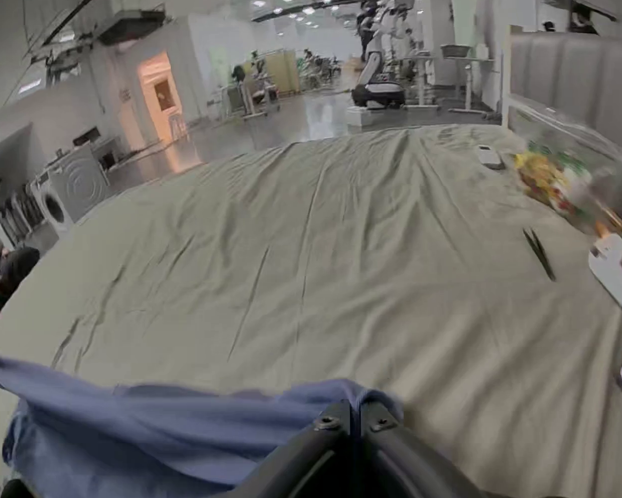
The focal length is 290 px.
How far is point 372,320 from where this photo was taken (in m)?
0.302

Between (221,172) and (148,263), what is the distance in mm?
469

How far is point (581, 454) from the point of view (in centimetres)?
11.5

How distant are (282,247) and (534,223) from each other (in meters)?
0.411

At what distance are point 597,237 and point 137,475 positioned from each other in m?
0.687

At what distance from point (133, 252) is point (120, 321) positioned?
25.4 cm

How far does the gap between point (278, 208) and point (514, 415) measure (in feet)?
1.719

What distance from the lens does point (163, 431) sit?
0.601 feet

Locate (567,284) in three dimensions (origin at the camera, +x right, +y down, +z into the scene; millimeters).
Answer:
(316, 35, 253)

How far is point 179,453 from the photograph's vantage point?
0.180 metres

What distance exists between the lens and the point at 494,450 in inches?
6.13

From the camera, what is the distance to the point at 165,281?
477 millimetres

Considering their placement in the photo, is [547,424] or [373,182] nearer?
[547,424]

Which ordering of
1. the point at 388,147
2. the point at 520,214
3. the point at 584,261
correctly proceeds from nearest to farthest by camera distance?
the point at 584,261 < the point at 520,214 < the point at 388,147

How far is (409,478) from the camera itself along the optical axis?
5.4 centimetres

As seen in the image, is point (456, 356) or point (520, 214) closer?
point (456, 356)

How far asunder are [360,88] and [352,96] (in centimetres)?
16.5

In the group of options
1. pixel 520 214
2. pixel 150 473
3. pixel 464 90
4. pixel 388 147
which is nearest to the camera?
pixel 150 473

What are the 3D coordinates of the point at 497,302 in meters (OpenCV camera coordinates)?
(0.209, 0.057, 0.271)

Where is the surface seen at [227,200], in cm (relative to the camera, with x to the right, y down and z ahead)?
(-21.0, -12.1, 69.3)

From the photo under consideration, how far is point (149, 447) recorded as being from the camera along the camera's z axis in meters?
0.181

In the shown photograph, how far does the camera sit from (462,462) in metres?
0.158

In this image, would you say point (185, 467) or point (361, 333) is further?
point (361, 333)
